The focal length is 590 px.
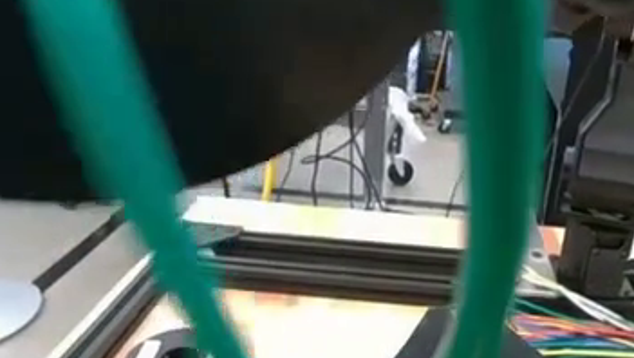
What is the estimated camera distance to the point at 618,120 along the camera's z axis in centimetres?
41.6

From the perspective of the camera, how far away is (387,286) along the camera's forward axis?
485 millimetres

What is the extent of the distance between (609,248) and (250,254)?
1.023 ft

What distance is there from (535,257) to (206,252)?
11.63 inches

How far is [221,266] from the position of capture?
0.514m

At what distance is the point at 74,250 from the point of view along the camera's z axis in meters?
2.156

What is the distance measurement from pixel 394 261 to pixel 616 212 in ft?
0.642

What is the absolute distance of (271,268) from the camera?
1.667 ft

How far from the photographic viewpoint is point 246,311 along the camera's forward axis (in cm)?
47.7

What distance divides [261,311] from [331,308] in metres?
0.057

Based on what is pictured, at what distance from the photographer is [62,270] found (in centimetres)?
202.2

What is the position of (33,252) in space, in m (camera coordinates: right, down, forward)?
(-0.958, 0.258, 2.143)

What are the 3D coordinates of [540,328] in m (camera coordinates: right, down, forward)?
(0.175, 0.116, 0.431)

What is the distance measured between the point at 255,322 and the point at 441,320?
38.8 cm

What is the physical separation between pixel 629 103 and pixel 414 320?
236mm

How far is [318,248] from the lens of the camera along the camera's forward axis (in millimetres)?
541

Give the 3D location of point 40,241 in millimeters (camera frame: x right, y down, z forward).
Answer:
(-965, 228, 2215)

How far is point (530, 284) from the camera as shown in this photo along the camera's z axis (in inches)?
18.35
